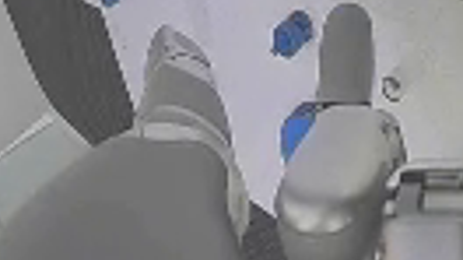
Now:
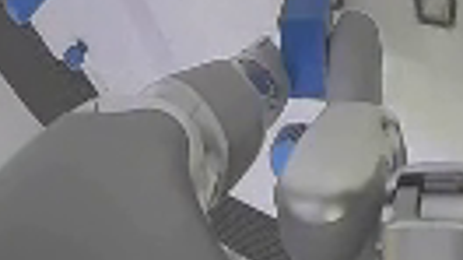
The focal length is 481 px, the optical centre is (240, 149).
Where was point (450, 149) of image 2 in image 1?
[455, 143]
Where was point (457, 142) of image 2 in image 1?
out of view
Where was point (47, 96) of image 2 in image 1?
[55, 51]
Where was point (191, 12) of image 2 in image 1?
out of view
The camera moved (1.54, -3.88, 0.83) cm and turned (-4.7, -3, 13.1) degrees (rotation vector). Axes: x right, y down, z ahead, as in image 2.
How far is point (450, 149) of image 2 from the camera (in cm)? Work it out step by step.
Match in image 1: (455, 143)
Lens distortion: too large to triangulate
Depth ≈ 16.7 cm
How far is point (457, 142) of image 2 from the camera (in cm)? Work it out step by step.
Match in image 1: out of view, so can't triangulate
Depth ≈ 16.1 cm
